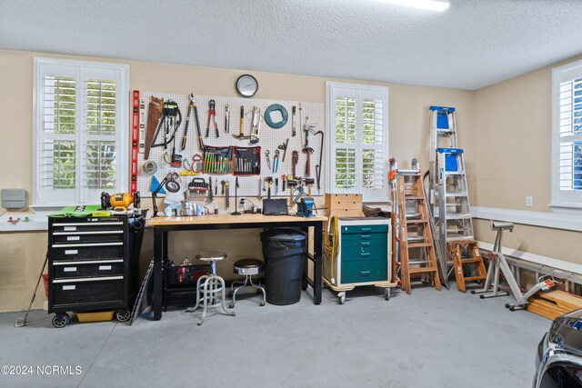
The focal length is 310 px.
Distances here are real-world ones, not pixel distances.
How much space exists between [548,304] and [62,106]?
559 centimetres

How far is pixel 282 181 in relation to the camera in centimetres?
402

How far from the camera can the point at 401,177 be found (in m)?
4.08

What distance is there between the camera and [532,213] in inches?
153

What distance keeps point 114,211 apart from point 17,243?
1278 millimetres

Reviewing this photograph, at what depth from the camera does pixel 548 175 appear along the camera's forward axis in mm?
3715

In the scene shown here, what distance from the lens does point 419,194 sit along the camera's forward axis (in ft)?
14.0

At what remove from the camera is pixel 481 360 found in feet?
7.74

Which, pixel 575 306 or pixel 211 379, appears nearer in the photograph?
pixel 211 379

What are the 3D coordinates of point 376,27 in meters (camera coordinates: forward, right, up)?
(2.83, 0.78, 1.52)

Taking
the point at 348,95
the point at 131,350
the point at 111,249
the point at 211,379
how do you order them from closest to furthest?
1. the point at 211,379
2. the point at 131,350
3. the point at 111,249
4. the point at 348,95

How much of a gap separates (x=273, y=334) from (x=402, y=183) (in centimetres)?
250

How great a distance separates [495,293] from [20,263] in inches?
213

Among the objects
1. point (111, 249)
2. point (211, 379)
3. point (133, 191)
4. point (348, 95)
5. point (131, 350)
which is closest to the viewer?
point (211, 379)

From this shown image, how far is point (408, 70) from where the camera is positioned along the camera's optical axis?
155 inches

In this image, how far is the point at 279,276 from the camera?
3.41 metres

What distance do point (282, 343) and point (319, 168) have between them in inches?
88.4

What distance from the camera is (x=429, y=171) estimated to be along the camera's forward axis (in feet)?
14.9

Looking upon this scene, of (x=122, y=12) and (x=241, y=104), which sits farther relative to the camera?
(x=241, y=104)

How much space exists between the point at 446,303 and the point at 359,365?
1755mm

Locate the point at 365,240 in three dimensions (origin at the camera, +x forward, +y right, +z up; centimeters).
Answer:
(362, 87, -54)

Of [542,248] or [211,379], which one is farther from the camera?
[542,248]

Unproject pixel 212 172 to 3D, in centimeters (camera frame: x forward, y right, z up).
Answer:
(380, -97, 27)
